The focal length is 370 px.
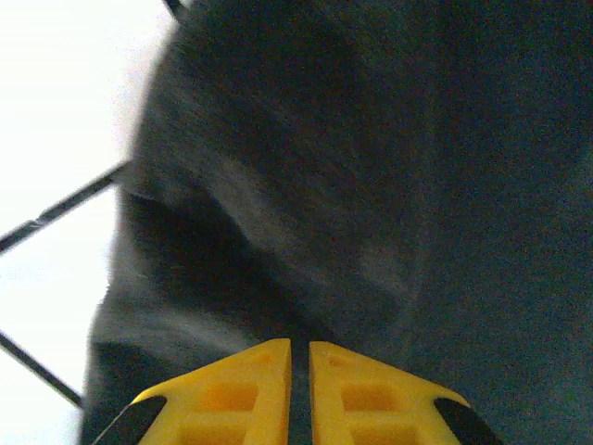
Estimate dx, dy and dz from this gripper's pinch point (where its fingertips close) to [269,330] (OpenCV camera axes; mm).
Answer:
(-9, -1, 21)

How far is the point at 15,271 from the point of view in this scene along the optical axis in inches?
4.27

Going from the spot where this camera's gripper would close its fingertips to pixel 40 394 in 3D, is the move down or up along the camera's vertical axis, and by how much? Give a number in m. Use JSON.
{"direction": "down", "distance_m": 0.023}

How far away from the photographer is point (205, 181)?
0.098 metres

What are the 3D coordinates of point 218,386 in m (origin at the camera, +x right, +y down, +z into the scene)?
(-0.015, 0.031, 0.070)

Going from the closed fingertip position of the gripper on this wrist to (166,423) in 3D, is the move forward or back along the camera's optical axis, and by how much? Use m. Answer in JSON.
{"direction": "back", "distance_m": 0.037}

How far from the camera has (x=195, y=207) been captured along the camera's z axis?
0.335 feet

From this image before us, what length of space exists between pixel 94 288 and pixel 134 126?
2.10 inches

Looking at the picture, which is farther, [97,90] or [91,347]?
[91,347]

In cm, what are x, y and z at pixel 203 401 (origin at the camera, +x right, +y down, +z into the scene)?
(-1.7, 3.2, 6.7)

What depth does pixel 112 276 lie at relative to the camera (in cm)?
11.3

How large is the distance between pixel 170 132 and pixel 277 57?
1.33 inches

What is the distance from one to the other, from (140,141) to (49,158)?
1.06 inches

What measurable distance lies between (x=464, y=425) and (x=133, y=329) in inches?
3.85

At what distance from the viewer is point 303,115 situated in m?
0.099

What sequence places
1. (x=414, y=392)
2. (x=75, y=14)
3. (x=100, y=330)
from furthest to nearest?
(x=100, y=330)
(x=75, y=14)
(x=414, y=392)

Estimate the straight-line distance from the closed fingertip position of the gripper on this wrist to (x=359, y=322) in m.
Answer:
0.040

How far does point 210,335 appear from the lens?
11.1 cm

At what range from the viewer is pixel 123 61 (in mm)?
98

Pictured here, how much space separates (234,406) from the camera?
0.235 ft

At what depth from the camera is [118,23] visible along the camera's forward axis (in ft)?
0.313

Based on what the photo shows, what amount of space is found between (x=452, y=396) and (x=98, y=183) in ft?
0.342

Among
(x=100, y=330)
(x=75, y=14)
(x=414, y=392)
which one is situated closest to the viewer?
(x=414, y=392)

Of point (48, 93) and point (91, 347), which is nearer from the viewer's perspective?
point (48, 93)

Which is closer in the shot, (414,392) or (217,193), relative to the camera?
(414,392)

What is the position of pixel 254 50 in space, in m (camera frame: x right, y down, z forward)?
(-0.010, -0.044, 0.092)
